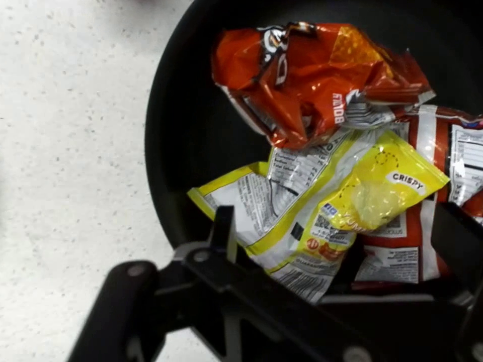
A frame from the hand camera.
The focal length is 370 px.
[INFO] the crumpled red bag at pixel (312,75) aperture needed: 6.4 cm
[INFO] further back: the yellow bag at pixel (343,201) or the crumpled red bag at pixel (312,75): the yellow bag
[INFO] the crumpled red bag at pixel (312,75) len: 11.9 cm
